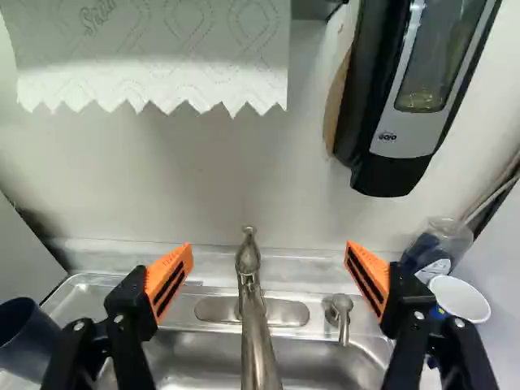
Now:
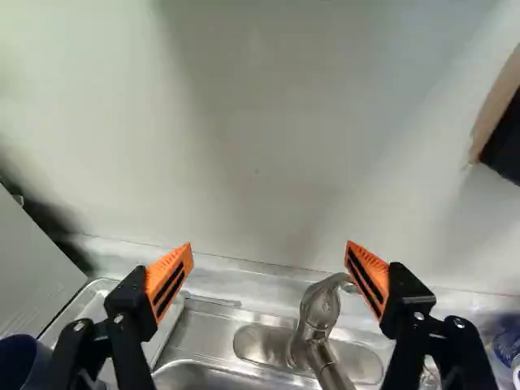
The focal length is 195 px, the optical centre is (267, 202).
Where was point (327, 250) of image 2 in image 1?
[262, 228]
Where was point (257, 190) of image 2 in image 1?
[202, 185]
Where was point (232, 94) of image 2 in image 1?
[175, 121]
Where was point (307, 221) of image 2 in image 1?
[242, 205]
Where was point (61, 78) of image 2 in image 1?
[54, 112]
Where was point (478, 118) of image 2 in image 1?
[322, 129]
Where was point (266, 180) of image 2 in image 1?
[207, 177]
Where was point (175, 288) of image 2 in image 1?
on the gripper
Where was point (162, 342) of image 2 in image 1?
hidden
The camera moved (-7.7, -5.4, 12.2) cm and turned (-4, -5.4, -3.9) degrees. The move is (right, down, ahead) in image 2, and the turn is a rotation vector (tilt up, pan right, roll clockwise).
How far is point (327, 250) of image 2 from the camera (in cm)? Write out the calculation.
Same point in image 1: (262, 228)
Lens distortion: small
Without the rotation = (262, 228) rotated by (4, 5.4, 3.9) degrees = (279, 215)
Disparity in x = 279 − 327 = -48 px
Pixels from centre = 279 − 267 = 12 px
Depth = (focal length × move right − pixels from centre × move ahead) ÷ disparity = (195 × (-7.7) − 12 × 12.2) ÷ (-48) = (-1501.5 − 146.4) ÷ (-48) = -1647.9 ÷ (-48) = 34.3 cm
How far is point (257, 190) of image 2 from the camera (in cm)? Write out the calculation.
Same point in image 1: (202, 185)
Lens distortion: small
Without the rotation = (202, 185) rotated by (4, 5.4, 3.9) degrees = (223, 168)
Disparity in x = 223 − 257 = -34 px
Pixels from centre = 223 − 267 = -44 px
Depth = (focal length × move right − pixels from centre × move ahead) ÷ disparity = (195 × (-7.7) − (-44) × 12.2) ÷ (-34) = (-1501.5 − (-536.8)) ÷ (-34) = -964.7 ÷ (-34) = 28.4 cm
